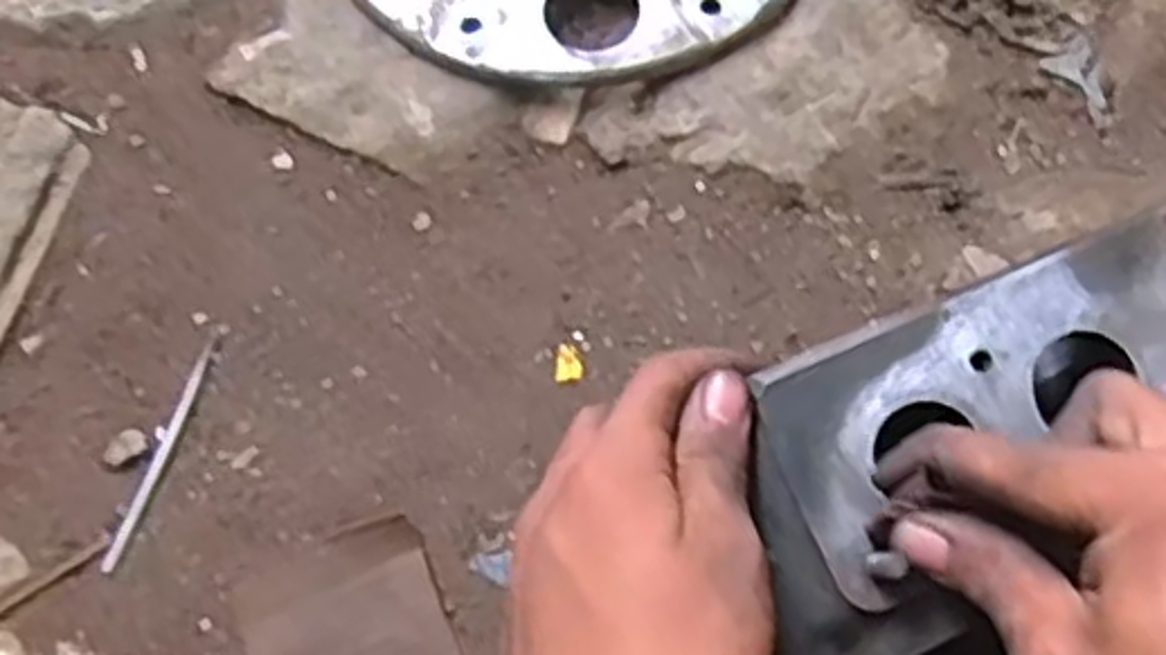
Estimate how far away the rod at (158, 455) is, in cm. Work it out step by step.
Endpoints: (215, 336), (108, 574)
Actual span ~ 11.3 cm
Apparent span = sqrt((215 - 108)**2 + (574 - 336)**2) = 261 px
Focal length ~ 1270 px
Depth = focal length * actual span / apparent span = 1270 * 11.3 / 261 = 55.0 cm
